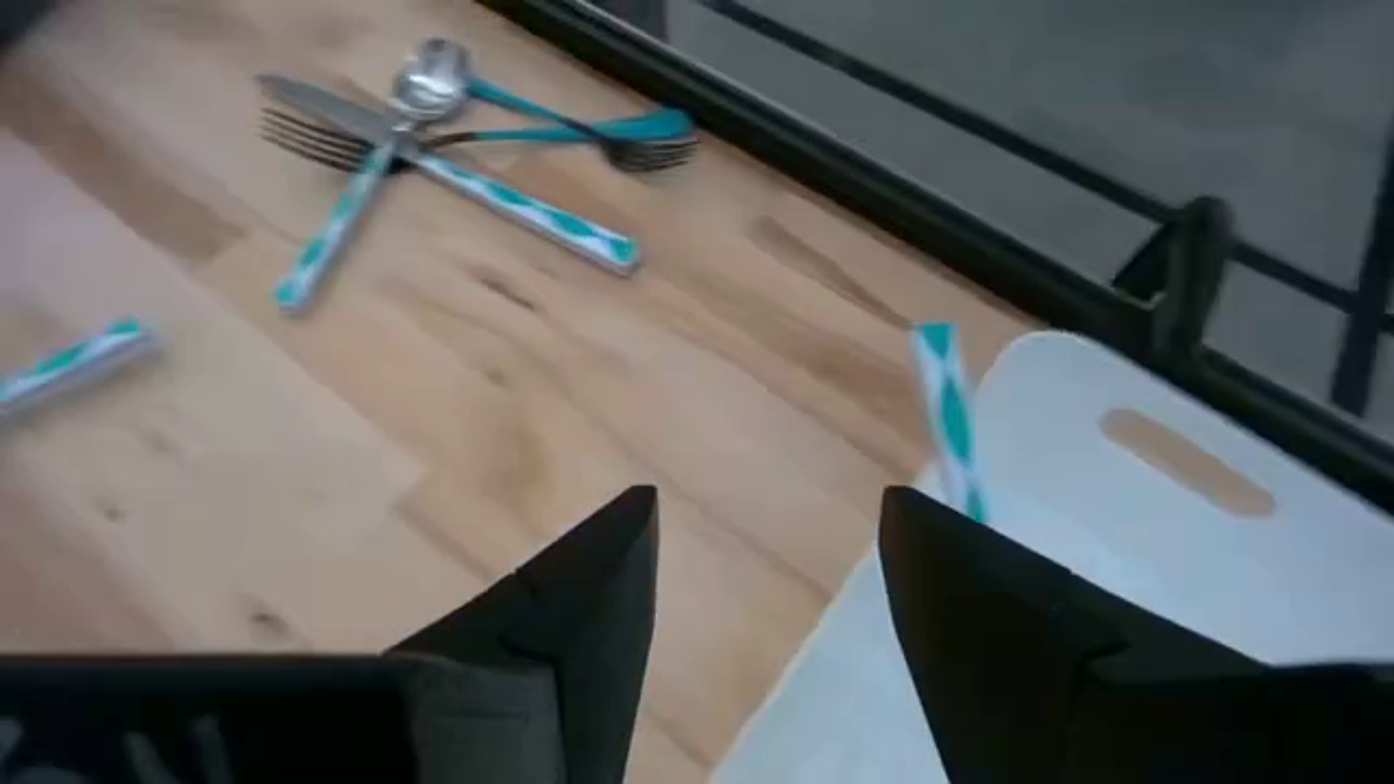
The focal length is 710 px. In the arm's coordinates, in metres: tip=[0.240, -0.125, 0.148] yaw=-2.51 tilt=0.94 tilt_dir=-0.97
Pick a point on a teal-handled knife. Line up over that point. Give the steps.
Teal-handled knife: pixel (597, 242)
Where the gripper would land: (721, 699)
Gap right in the image: about -0.056 m
Gap up in the image: about 0.192 m
Image right, in the arm's axes = (cos(yaw), sin(yaw)) = (cos(-2.51), sin(-2.51)) = (-0.807, -0.590)
Image up, in the arm's axes = (-sin(yaw), cos(yaw)) = (0.590, -0.807)
Move = gap right * image right + gap up * image up = -0.056 * (-0.807, -0.590) + 0.192 * (0.590, -0.807) = (0.158, -0.122) m
Target = tip + move = (0.240, -0.125) + (0.158, -0.122) = (0.398, -0.247) m
Distance to move = sqrt(0.158^2 + (-0.122)^2) = 0.200 m
Lined up before moving (within 0.02 m)? 0.200 >= 0.02, so no
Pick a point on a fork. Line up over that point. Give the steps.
Fork: pixel (637, 142)
Where the gripper would land: (721, 699)
Gap right in the image: about -0.043 m
Gap up in the image: about 0.270 m
Image right, in the arm's axes = (cos(yaw), sin(yaw)) = (cos(-2.51), sin(-2.51)) = (-0.807, -0.590)
Image up, in the arm's axes = (-sin(yaw), cos(yaw)) = (0.590, -0.807)
Move = gap right * image right + gap up * image up = -0.043 * (-0.807, -0.590) + 0.270 * (0.590, -0.807) = (0.194, -0.193) m
Target = tip + move = (0.240, -0.125) + (0.194, -0.193) = (0.434, -0.318) m
Distance to move = sqrt(0.194^2 + (-0.193)^2) = 0.274 m
Lined up before moving (within 0.02 m)? 0.274 >= 0.02, so no
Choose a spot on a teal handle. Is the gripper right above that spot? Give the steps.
Teal handle: pixel (297, 286)
Where the gripper would land: (721, 699)
Gap right in the image: about -0.180 m
Gap up in the image: about 0.158 m
Image right, in the arm's axes = (cos(yaw), sin(yaw)) = (cos(-2.51), sin(-2.51)) = (-0.807, -0.590)
Image up, in the arm's axes = (-sin(yaw), cos(yaw)) = (0.590, -0.807)
Move = gap right * image right + gap up * image up = -0.180 * (-0.807, -0.590) + 0.158 * (0.590, -0.807) = (0.238, -0.021) m
Target = tip + move = (0.240, -0.125) + (0.238, -0.021) = (0.478, -0.146) m
Distance to move = sqrt(0.238^2 + (-0.021)^2) = 0.239 m
Lined up (within 0.02 m)? 0.239 >= 0.02, so no
